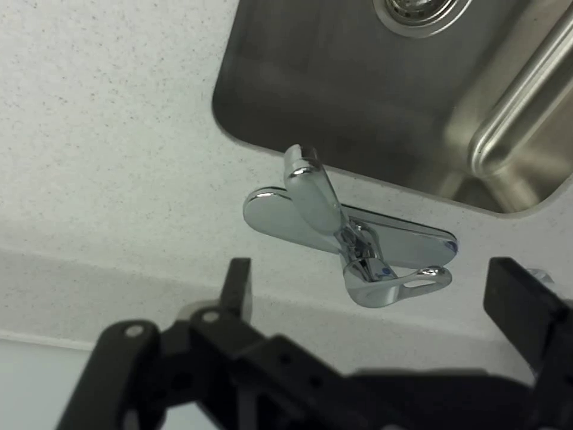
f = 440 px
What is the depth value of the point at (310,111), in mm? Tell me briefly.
The depth at the point at (310,111) is 552 mm.
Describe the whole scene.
A chrome faucet is mounted on a pale speckled countertop beside a stainless steel sink. Part of the sink's drain shows at the top, and dark gripper parts are visible along the bottom of the view.
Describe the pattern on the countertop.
Fine gray speckles on white
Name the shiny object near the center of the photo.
It is a chrome faucet.
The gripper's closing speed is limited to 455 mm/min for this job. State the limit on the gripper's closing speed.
The gripper's closing speed is limited to 455 mm/min.
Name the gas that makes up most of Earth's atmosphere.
Nitrogen
